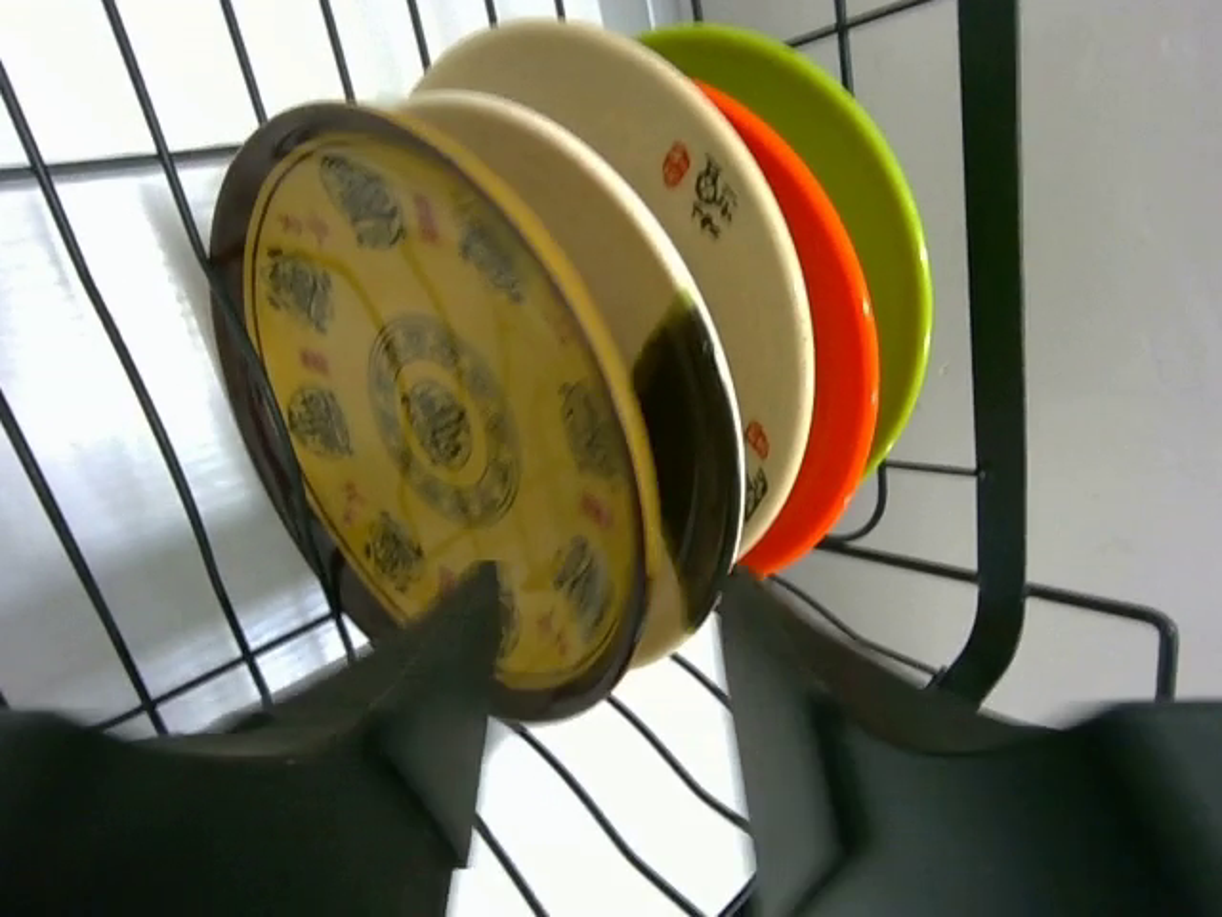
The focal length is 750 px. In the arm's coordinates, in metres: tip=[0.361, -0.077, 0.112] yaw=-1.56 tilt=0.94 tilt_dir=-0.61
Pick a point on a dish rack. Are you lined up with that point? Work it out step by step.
Dish rack: at (991, 344)
Where the gripper would land if lowered straight down: (588, 569)
Offset right in the image ≈ 0.131 m
Offset up in the image ≈ 0.047 m
Image right, in the arm's axes = (cos(yaw), sin(yaw)) = (cos(-1.56), sin(-1.56)) = (0.011, -1.000)
Image up, in the arm's axes = (-sin(yaw), cos(yaw)) = (1.000, 0.011)
Move = offset right * image right + offset up * image up = 0.131 * (0.011, -1.000) + 0.047 * (1.000, 0.011) = (0.048, -0.130) m
Target = tip + move = (0.361, -0.077) + (0.048, -0.130) = (0.409, -0.207) m
Distance to move = sqrt(0.048^2 + (-0.130)^2) = 0.139 m
Lined up (within 0.02 m)? 0.139 >= 0.02, so no
